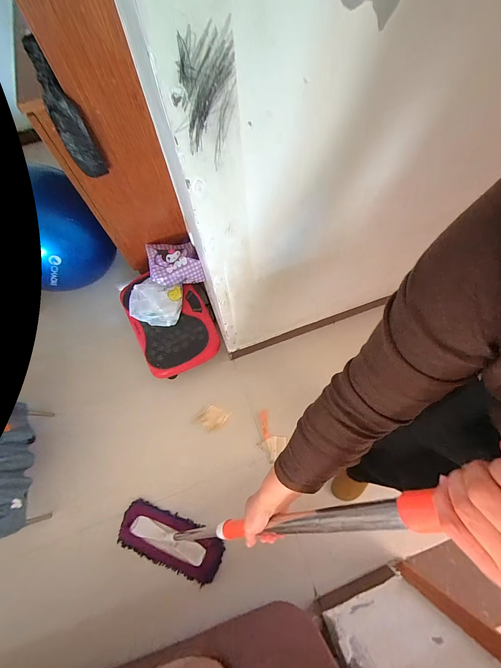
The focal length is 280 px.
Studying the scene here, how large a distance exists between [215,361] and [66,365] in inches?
30.56

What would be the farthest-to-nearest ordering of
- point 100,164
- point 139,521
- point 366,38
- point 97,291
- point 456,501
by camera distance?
point 97,291, point 139,521, point 100,164, point 366,38, point 456,501

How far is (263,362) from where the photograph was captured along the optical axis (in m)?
1.326

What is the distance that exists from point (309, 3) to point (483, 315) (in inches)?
18.33

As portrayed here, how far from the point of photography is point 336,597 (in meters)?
0.960

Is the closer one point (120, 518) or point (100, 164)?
point (100, 164)

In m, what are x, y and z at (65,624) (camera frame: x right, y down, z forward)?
(-0.786, 1.239, 1.180)

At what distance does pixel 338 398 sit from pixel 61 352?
1512 mm

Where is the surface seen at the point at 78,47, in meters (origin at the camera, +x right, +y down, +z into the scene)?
(-0.438, -0.730, 0.710)

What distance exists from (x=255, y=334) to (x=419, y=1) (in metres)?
0.954

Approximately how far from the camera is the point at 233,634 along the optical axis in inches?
31.49

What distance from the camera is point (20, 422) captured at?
1.083 meters

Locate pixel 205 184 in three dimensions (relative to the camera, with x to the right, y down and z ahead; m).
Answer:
(-0.082, -0.271, 0.504)

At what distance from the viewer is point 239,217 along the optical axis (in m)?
0.603

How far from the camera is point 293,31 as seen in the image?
402 mm

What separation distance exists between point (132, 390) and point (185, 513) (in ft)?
2.374

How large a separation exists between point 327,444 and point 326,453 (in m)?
0.012

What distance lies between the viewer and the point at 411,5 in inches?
15.49

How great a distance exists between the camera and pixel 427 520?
220mm

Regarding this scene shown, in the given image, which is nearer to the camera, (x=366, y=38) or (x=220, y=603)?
(x=366, y=38)

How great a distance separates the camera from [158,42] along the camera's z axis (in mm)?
328

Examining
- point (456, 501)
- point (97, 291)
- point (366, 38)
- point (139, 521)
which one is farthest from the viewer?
point (97, 291)

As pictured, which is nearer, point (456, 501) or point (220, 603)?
point (456, 501)
